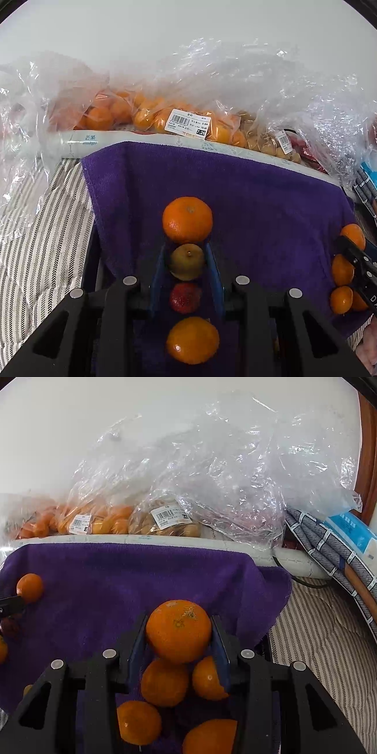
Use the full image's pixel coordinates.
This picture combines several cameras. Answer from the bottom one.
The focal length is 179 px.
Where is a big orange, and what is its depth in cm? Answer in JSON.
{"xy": [178, 631], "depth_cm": 9.5}
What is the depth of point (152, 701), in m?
0.093
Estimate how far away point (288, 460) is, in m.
0.131
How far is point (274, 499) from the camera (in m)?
0.171
